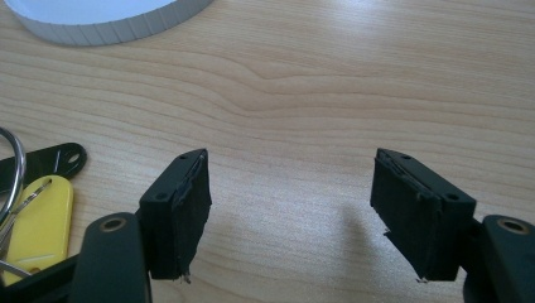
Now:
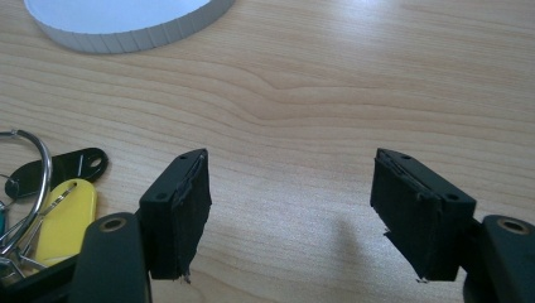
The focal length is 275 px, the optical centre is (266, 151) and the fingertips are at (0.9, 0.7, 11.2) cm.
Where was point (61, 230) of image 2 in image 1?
[34, 229]
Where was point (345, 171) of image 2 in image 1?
[334, 162]
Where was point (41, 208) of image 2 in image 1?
[12, 207]
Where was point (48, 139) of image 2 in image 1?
[25, 134]
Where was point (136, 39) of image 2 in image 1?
[117, 30]
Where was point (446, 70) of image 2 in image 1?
[439, 56]
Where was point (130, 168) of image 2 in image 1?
[110, 163]
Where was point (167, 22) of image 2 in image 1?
[148, 11]
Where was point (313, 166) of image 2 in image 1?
[300, 158]
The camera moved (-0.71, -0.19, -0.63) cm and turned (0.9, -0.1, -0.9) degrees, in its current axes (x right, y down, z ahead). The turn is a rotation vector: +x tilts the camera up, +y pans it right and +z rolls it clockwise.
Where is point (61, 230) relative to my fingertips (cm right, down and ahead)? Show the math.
Same point in image 1: (34, 229)
Lens distortion: small
Without the rotation = (34, 229) rotated by (-0.9, 0.1, 0.9) degrees = (33, 230)
Parallax in x = 33 - 61 = -28 px
Pixels from centre = 33 - 266 = -233 px
Depth = (focal length * move right - pixels from centre * move ahead) / parallax = (275 * (-0.71) - (-233) * (-0.63)) / (-28) = (-195.25 - 146.79) / (-28) = -342.04 / (-28) = 12.2 cm
Right of the camera = (x - centre x) * depth / focal length = (61 - 266) * 12.2 / 275 = -9.1 cm
Down from the camera = (y - centre y) * depth / focal length = (230 - 151) * 12.2 / 275 = 3.5 cm
From the fingertips = (right, down, depth) - fingertips = (-9.1, 3.5, 12.2) - (0.9, 0.7, 11.2) = (-10.0, 2.8, 1.0) cm
Would the fingertips close on that exact spot? no
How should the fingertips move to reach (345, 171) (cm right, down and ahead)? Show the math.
Same point in image 1: (334, 162)
Lens distortion: small
Without the rotation = (334, 162) rotated by (-0.9, 0.1, 0.9) degrees = (334, 167)
Parallax in x = 334 - 345 = -11 px
Pixels from centre = 334 - 266 = 68 px
Depth = (focal length * move right - pixels from centre * move ahead) / parallax = (275 * (-0.71) - 68 * (-0.63)) / (-11) = (-195.25 - (-42.84)) / (-11) = -152.41 / (-11) = 13.9 cm
Right of the camera = (x - centre x) * depth / focal length = (345 - 266) * 13.9 / 275 = 4.0 cm
Down from the camera = (y - centre y) * depth / focal length = (171 - 151) * 13.9 / 275 = 1.0 cm
From the fingertips = (right, down, depth) - fingertips = (4.0, 1.0, 13.9) - (0.9, 0.7, 11.2) = (3.1, 0.3, 2.7) cm
Would the fingertips close on that exact spot? no
